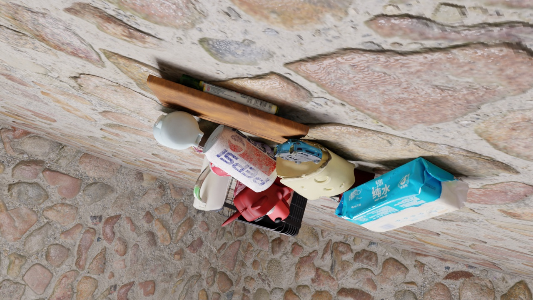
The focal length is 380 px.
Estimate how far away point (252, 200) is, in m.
0.784
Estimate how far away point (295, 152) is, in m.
0.572
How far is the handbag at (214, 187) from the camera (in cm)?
95.6
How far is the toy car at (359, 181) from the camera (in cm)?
81.4
